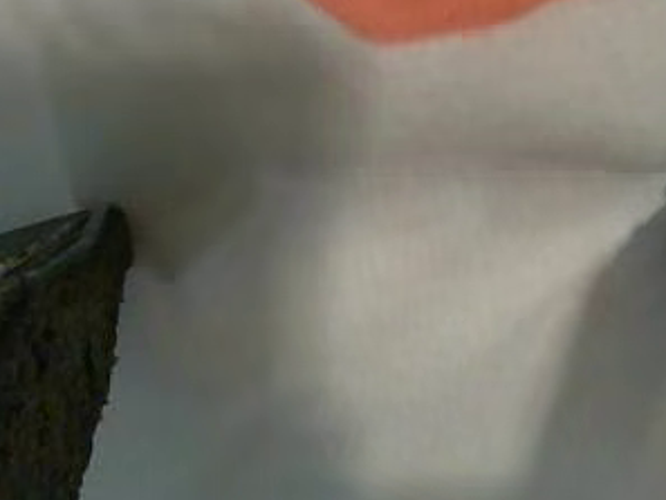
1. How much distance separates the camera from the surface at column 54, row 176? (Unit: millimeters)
approx. 103 millimeters
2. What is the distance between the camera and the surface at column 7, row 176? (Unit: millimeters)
approx. 103 millimeters
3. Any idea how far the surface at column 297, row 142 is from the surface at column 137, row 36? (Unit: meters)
approx. 0.021 meters
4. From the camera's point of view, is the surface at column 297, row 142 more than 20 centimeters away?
no
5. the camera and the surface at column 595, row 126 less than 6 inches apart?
yes
